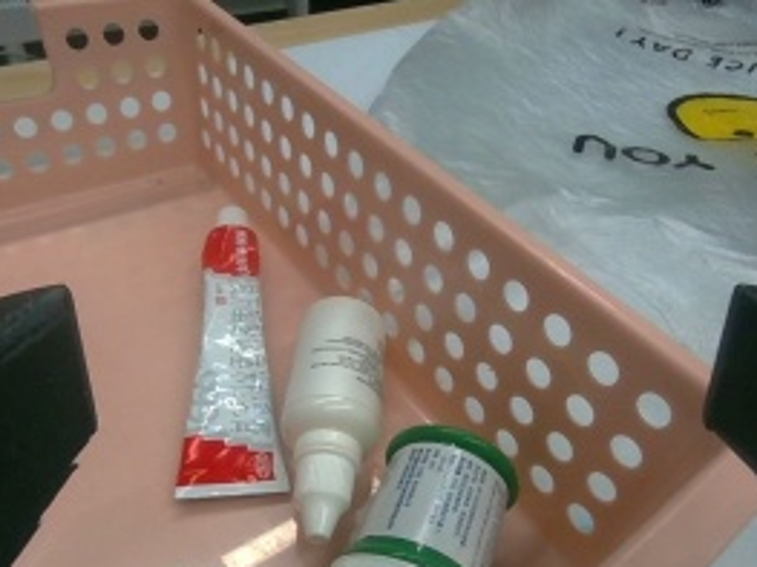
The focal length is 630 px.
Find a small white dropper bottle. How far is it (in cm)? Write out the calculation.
Pixel: (332, 401)
Endpoints: (283, 418), (377, 422)
Size in the image = √((377 - 283)² + (422 - 418)²) = 94 px
Physical size ≈ 2.8 cm
Depth = focal length · physical size / size in the image = 630 · 2.8 / 94 = 18.8 cm
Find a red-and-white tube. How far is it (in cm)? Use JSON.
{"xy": [231, 467], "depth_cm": 19.2}
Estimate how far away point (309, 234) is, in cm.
24.9
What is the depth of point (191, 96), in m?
0.29
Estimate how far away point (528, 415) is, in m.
0.18
